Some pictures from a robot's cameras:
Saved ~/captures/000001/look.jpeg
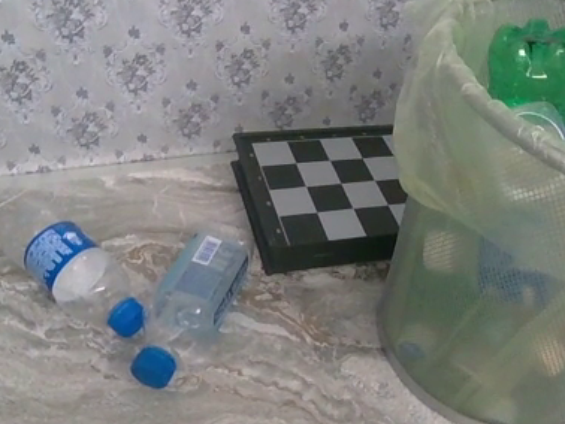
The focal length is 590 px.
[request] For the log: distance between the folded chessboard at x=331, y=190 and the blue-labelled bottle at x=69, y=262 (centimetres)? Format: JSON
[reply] {"estimate_cm": 27.1}
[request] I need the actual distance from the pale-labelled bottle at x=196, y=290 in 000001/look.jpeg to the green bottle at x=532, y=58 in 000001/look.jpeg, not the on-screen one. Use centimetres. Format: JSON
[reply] {"estimate_cm": 30.9}
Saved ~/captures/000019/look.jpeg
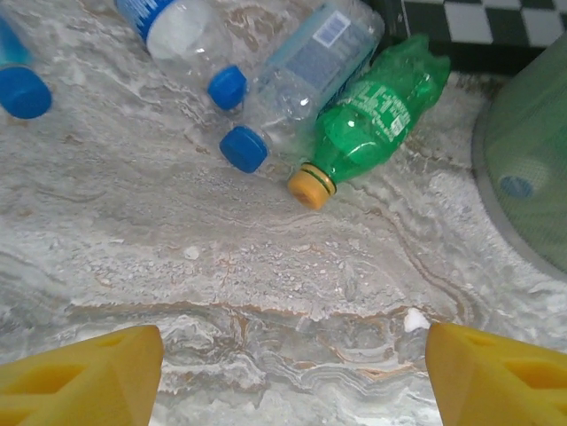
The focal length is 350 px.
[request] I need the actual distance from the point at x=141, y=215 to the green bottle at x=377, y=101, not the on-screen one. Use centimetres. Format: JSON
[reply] {"estimate_cm": 19.0}
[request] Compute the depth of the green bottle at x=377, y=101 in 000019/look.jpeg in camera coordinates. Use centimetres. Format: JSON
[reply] {"estimate_cm": 24.3}
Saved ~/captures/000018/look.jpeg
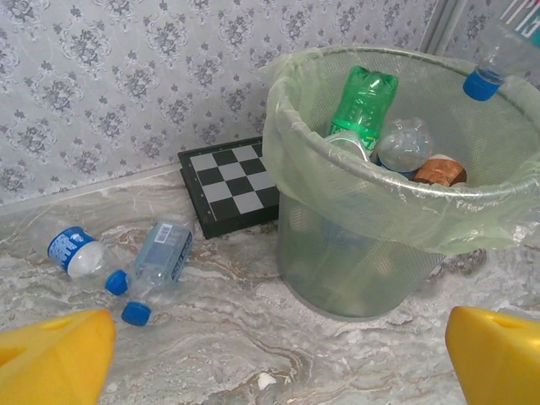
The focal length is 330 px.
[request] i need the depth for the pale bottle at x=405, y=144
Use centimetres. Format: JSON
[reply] {"estimate_cm": 37.9}
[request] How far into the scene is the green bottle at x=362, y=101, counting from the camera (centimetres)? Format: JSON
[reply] {"estimate_cm": 36.4}
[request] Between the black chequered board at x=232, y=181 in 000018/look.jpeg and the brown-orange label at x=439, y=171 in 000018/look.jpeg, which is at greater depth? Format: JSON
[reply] {"estimate": "black chequered board"}
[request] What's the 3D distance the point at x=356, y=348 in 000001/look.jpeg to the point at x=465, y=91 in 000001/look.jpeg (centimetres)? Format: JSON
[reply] {"estimate_cm": 28.3}
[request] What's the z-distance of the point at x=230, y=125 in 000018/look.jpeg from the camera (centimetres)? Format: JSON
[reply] {"estimate_cm": 68.2}
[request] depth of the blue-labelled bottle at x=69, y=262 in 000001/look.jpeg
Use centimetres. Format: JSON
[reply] {"estimate_cm": 49.9}
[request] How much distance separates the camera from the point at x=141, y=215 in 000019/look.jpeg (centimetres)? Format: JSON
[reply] {"estimate_cm": 25.7}
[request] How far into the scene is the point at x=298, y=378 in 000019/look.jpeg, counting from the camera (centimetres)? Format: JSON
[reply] {"estimate_cm": 24.6}
